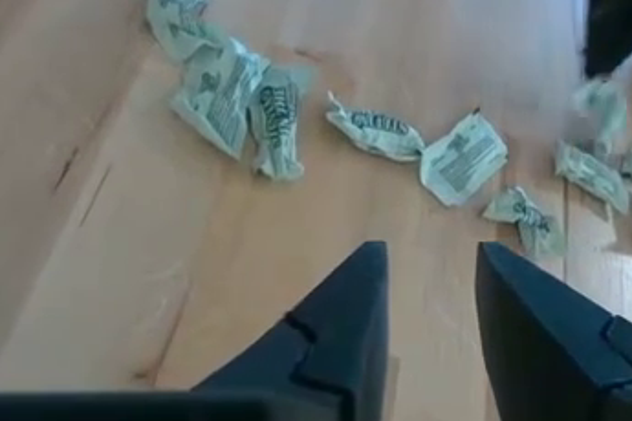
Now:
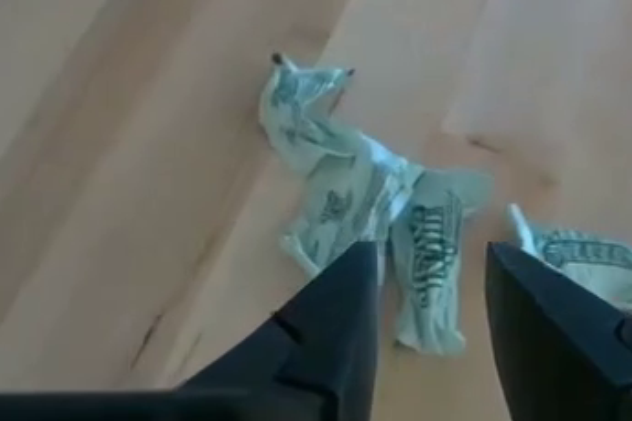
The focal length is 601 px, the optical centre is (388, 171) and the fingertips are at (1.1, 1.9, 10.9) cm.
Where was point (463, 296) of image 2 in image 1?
[299, 142]
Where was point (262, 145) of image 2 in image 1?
[147, 35]
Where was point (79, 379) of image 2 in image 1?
[13, 195]
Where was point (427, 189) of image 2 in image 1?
[273, 76]
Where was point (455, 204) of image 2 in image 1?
[293, 85]
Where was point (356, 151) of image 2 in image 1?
[224, 45]
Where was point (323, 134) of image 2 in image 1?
[199, 31]
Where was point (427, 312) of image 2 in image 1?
[279, 150]
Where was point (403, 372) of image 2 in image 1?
[263, 195]
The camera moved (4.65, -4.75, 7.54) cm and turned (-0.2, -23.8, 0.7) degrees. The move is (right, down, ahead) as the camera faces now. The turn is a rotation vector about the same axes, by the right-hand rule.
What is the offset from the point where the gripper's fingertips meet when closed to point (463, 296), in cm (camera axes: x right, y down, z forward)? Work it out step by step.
In image 1: (299, 142)
Lens distortion: small
Corrected for the turn = (299, 142) rotated by (0.2, 23.8, -0.7) degrees = (553, 139)
Disparity in y = 139 − 296 = -157 px
Pixels from centre = 139 − 171 = -32 px
Depth = (focal length × move down − pixels from centre × move ahead) / disparity = (601 × (-4.75) − (-32) × 7.54) / (-157) = (-2854.75 − (-241.28)) / (-157) = -2613.47 / (-157) = 16.6 cm
Right of the camera = (x − centre x) × depth / focal length = (463 − 388) × 16.6 / 601 = 2.1 cm
Down from the camera = (y − centre y) × depth / focal length = (296 − 171) × 16.6 / 601 = 3.5 cm
From the fingertips = (right, down, depth) − fingertips = (2.1, 3.5, 16.6) − (1.1, 1.9, 10.9) = (1.0, 1.6, 5.7) cm
Between the fingers? no
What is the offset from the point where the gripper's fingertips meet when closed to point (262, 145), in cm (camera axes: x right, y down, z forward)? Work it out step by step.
In image 1: (147, 35)
Lens distortion: small
Corrected for the turn = (147, 35) rotated by (0.2, 23.8, -0.7) degrees = (407, 44)
Disparity in x = 407 − 262 = 145 px
Pixels from centre = 407 − 388 = 19 px
Depth = (focal length × move right − pixels from centre × move ahead) / disparity = (601 × 4.65 − 19 × 7.54) / 145 = (2794.65 − 143.26) / 145 = 2651.39 / 145 = 18.3 cm
Right of the camera = (x − centre x) × depth / focal length = (262 − 388) × 18.3 / 601 = -3.8 cm
Down from the camera = (y − centre y) × depth / focal length = (145 − 171) × 18.3 / 601 = -0.8 cm
From the fingertips = (right, down, depth) − fingertips = (-3.8, -0.8, 18.3) − (1.1, 1.9, 10.9) = (-4.9, -2.7, 7.4) cm
Between the fingers? no
